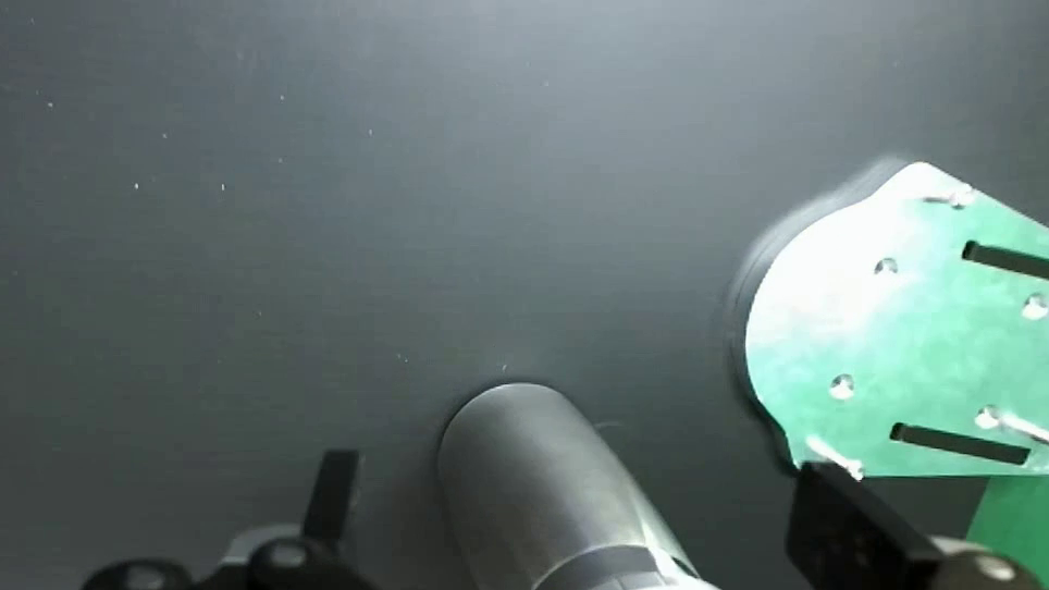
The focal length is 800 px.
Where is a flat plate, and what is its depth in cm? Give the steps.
Location: (927, 347)
Edges: (926, 477), (930, 164)
Size in the image = √((930 - 926)² + (477 - 164)²) = 313 px
True size ≈ 19.1 cm
Depth = focal length × true size / size in the image = 800 × 19.1 / 313 = 48.8 cm
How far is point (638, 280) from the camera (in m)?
0.47
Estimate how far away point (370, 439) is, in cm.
48.0
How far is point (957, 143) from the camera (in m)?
0.46
